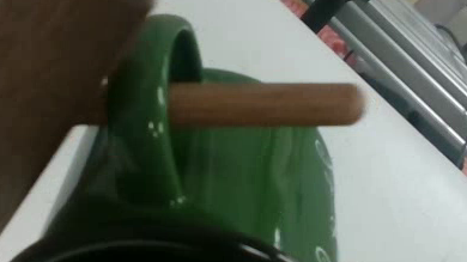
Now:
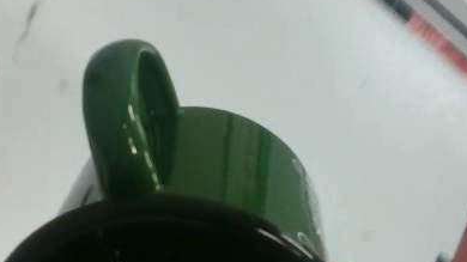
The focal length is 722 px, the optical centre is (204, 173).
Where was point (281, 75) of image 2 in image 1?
[362, 247]
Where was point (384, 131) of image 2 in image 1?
out of view
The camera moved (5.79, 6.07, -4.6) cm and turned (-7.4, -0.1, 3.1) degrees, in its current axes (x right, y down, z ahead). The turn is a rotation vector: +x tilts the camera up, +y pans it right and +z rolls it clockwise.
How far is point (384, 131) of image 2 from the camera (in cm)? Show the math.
Match in image 1: out of view, so can't triangulate
Estimated depth: about 63.2 cm
